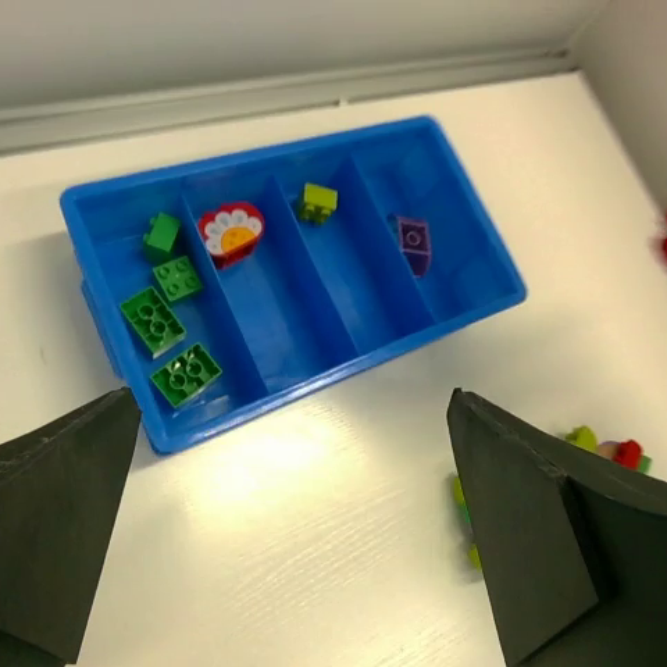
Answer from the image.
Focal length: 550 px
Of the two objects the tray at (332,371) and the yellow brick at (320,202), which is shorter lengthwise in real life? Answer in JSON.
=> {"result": "yellow brick"}
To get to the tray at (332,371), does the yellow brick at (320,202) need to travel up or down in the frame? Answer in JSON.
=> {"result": "down"}
